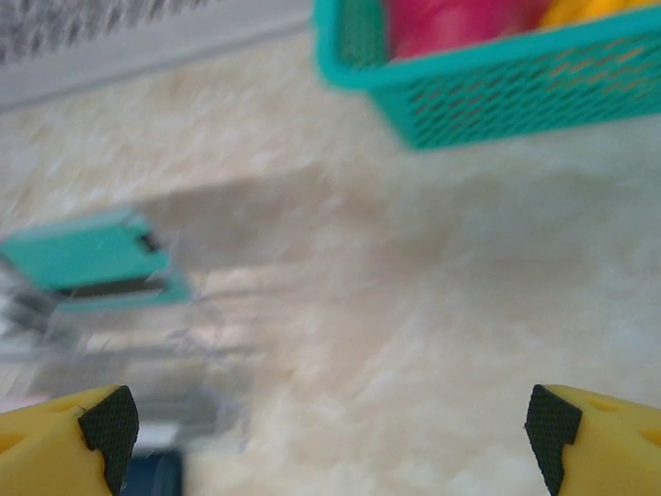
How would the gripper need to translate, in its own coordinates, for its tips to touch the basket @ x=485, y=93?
0.090 m right, 0.054 m up and 0.180 m forward
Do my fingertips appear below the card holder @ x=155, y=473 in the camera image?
No
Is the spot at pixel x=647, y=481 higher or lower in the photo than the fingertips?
Lower
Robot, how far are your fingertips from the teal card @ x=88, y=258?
About 0.180 m
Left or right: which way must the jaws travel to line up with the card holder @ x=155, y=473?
Left
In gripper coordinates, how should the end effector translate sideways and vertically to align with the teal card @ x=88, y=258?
0.129 m left and 0.024 m down
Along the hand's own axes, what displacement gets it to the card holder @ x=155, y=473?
0.104 m left, 0.150 m down and 0.090 m forward
